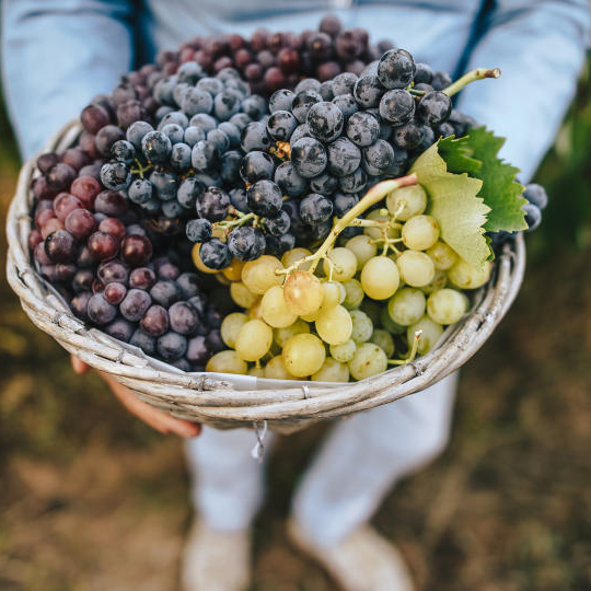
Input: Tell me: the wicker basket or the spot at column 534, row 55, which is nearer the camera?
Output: the wicker basket
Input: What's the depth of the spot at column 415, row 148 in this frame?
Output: 0.521 m
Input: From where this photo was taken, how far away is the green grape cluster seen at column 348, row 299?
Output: 0.538 m
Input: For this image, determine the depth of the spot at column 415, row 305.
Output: 0.544 m
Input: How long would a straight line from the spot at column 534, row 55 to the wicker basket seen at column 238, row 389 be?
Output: 0.405 m
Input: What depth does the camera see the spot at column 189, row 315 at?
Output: 0.524 m
